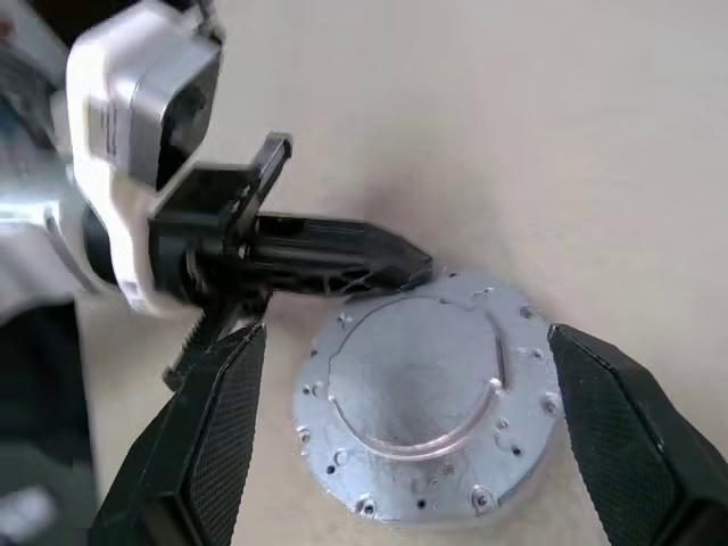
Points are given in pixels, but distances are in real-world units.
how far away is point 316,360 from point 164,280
Estimated: 6.3 centimetres.
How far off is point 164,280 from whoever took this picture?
Depth: 16.4 centimetres.
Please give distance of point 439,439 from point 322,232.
It's about 8.2 centimetres.
